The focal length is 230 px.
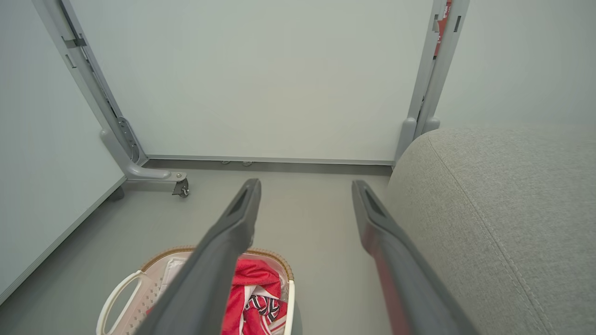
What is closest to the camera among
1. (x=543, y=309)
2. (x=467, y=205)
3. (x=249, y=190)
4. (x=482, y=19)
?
(x=249, y=190)

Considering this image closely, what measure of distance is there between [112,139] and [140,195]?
22.5cm

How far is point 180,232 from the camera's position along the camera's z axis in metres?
0.68

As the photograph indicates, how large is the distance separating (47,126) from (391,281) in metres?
0.81

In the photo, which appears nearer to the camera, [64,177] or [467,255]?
[467,255]

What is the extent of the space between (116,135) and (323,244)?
783 millimetres

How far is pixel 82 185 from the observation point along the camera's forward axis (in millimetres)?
626

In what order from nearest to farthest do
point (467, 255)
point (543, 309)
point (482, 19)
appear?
point (543, 309) < point (467, 255) < point (482, 19)

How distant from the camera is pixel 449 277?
26.4 cm

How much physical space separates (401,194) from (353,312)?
0.903 ft

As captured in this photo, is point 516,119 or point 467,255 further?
point 516,119

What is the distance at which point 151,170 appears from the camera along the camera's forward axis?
0.77m

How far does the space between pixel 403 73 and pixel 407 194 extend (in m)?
0.38

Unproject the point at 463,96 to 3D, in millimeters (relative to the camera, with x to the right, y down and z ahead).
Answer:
(462, -195, 627)

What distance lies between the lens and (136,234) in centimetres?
67.6

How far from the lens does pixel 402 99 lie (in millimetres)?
653

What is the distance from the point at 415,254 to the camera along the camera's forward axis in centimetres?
7.0

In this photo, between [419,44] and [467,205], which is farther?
[419,44]

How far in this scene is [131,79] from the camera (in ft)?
2.31

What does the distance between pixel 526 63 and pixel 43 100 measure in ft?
3.97

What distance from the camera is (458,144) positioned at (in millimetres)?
366

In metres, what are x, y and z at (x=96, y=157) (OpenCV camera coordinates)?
(-0.600, -0.027, 0.664)

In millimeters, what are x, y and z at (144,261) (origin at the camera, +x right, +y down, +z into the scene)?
(-412, 255, 603)
